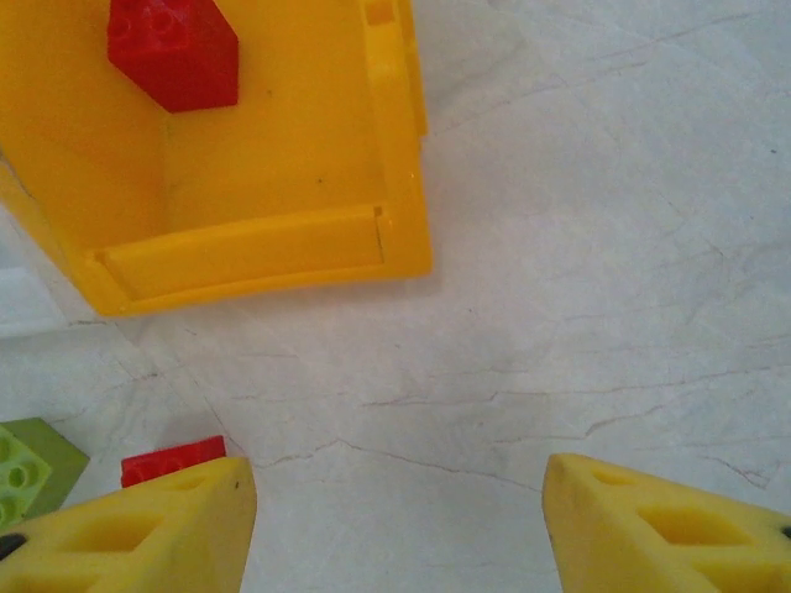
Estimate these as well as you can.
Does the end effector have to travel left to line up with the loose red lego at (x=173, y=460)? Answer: Yes
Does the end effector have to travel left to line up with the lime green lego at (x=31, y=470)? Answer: Yes
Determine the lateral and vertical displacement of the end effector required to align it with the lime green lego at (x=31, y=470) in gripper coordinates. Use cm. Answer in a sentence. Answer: The in-plane displacement from the gripper axis to the lime green lego at (x=31, y=470) amounts to 13.6 centimeters left and 6.5 centimeters down.
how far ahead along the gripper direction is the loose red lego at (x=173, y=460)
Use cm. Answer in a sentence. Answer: Looking down the gripper's axis, the fingertips are behind the loose red lego at (x=173, y=460) by 6.2 centimeters.
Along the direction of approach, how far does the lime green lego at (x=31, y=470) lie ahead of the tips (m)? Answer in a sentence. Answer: For the fingertips to be even with the lime green lego at (x=31, y=470), the arm must advance 0.065 meters.
